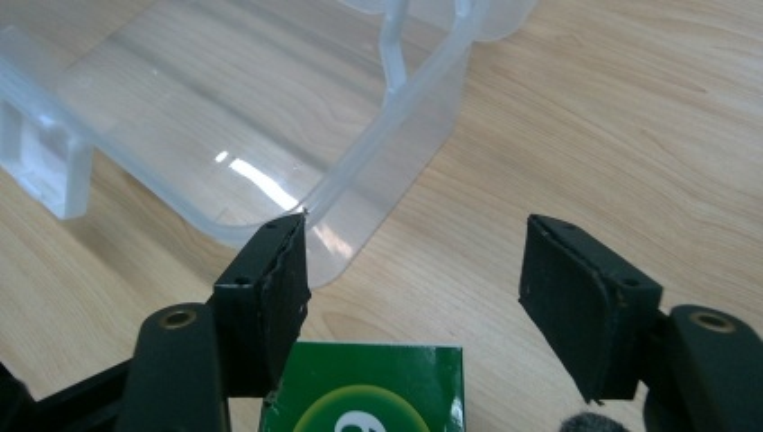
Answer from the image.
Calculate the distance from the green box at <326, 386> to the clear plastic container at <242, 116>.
Around 8.9 inches.
